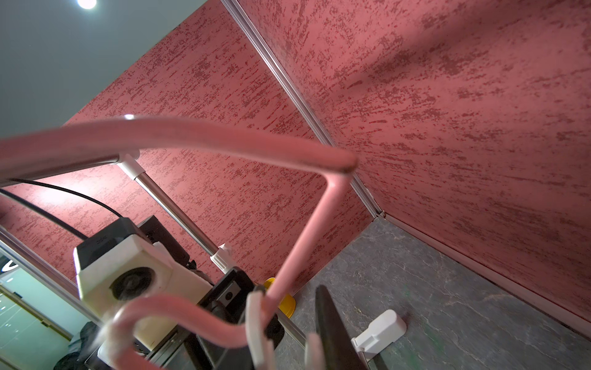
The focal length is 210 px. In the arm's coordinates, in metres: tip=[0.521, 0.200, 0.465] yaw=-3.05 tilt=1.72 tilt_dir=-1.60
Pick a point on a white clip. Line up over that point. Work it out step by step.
White clip: pixel (259, 343)
Where the gripper would land: (293, 299)
Error right in the picture ~ -0.003 m
Error up in the picture ~ -0.027 m
Picture right, in the arm's axes = (cos(yaw), sin(yaw)) = (cos(-3.05), sin(-3.05)) = (-0.996, -0.091)
Picture up, in the arm's axes = (-sin(yaw), cos(yaw)) = (0.091, -0.996)
Move = error right * picture right + error up * picture up = -0.003 * (-0.996, -0.091) + (-0.027) * (0.091, -0.996) = (0.001, 0.027) m
Target = tip + move = (0.521, 0.200) + (0.001, 0.027) = (0.522, 0.227) m
Length of the move = sqrt(0.001**2 + 0.027**2) = 0.027 m
Lined up before the move (within 0.02 m)? 0.027 >= 0.02, so no
